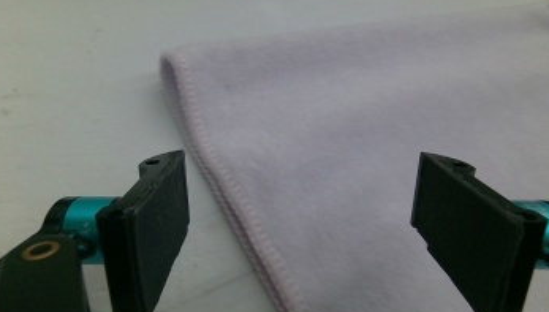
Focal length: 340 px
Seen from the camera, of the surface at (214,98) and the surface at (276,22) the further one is the surface at (276,22).
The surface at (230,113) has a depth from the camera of 15.6 centimetres.
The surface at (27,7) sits 16.6 centimetres from the camera.
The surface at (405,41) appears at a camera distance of 22.2 centimetres.
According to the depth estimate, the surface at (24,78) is 14.0 centimetres from the camera.
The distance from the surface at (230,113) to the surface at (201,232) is 5.8 centimetres.
